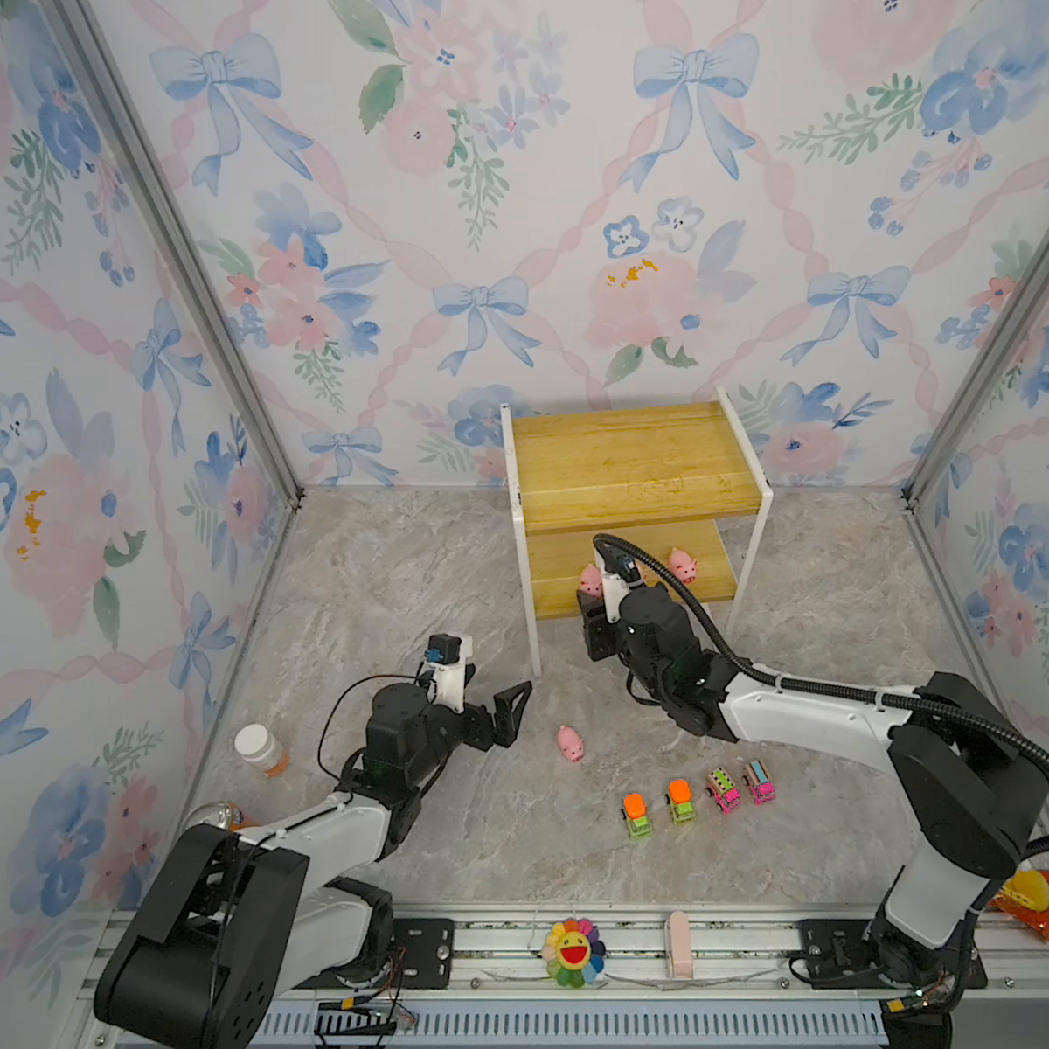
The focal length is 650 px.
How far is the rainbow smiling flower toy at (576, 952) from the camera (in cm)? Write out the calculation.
Physical size ≈ 6.9 cm
Edges: (553, 975), (598, 930)
Size in pixels = sqrt((598 - 553)^2 + (975 - 930)^2) = 64 px
Depth = focal length * physical size / size in pixels = 650 * 6.9 / 64 = 70.1 cm
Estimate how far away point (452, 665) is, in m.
0.76
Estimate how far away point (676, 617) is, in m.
0.66
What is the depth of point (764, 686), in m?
0.61
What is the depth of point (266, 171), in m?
0.83
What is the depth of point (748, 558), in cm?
81.2
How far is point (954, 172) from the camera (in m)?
0.84
